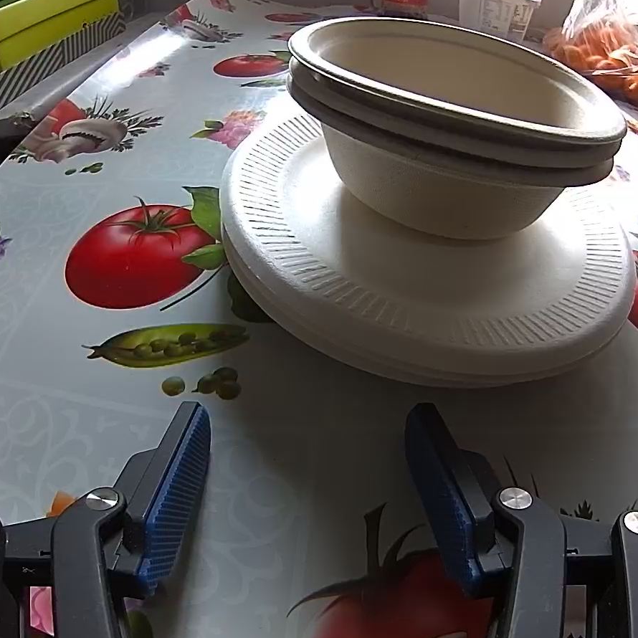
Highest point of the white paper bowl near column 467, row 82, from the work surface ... 79 mm
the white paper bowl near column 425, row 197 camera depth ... 136 mm
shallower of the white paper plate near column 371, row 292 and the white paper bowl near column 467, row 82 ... the white paper plate
